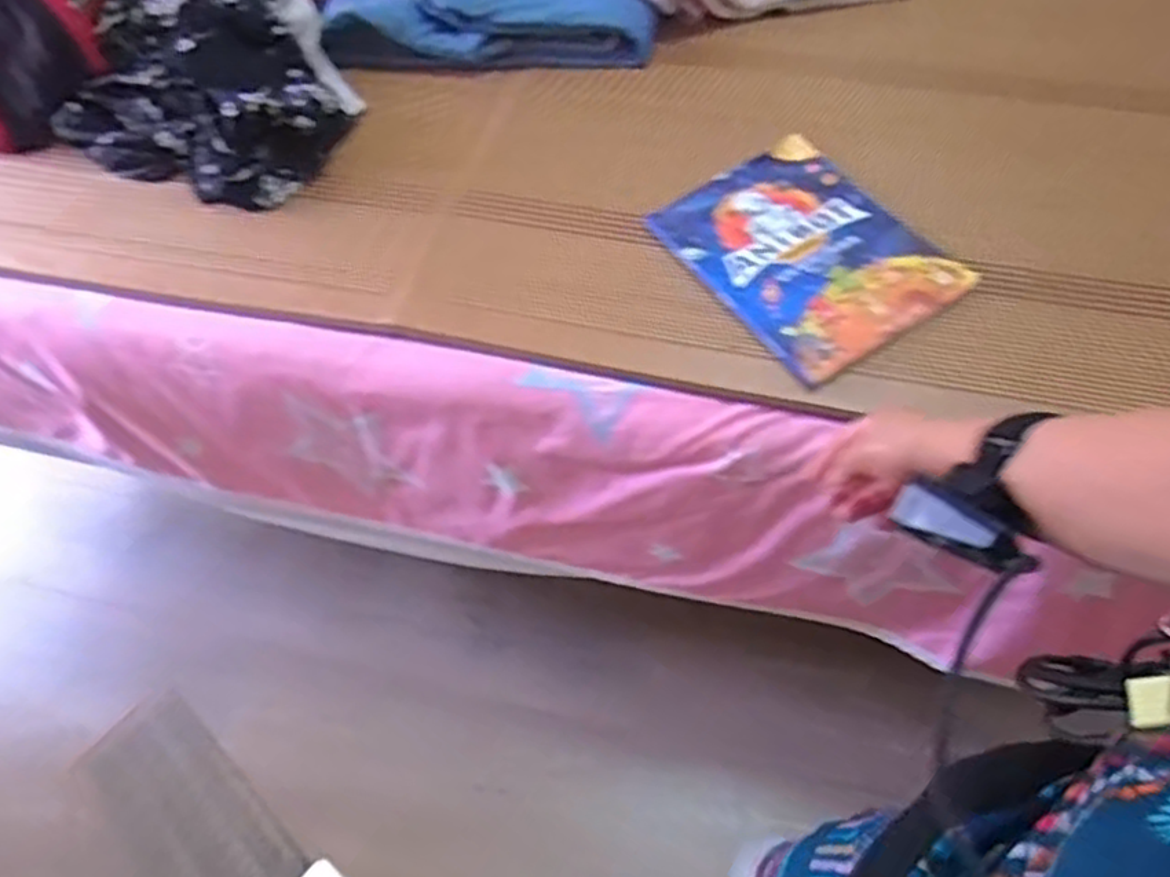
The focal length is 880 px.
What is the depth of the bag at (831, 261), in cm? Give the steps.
Opposite edges: (646, 219), (977, 282)
Real size ≈ 34.9 cm
Size in pixels = √((977 − 646)² + (282 − 219)²) = 337 px
Distance from the camera = focal length × real size / size in pixels = 880 × 34.9 / 337 = 91.1 cm
